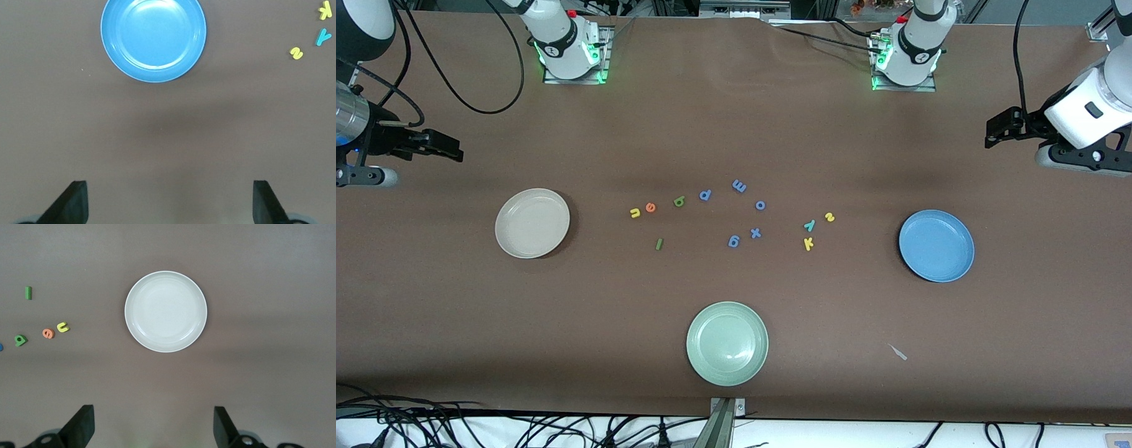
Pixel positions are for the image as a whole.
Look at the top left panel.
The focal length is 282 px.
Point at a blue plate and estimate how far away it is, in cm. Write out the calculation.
Position in the image: (154, 29)
Endpoints: (100, 29), (206, 29)
Size in the image = 206 - 100 = 106 px
True size ≈ 19.9 cm
Distance = focal length × true size / size in the image = 282 × 19.9 / 106 = 52.9 cm
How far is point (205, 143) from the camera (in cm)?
60.8
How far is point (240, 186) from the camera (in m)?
0.636
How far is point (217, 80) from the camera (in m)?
0.575
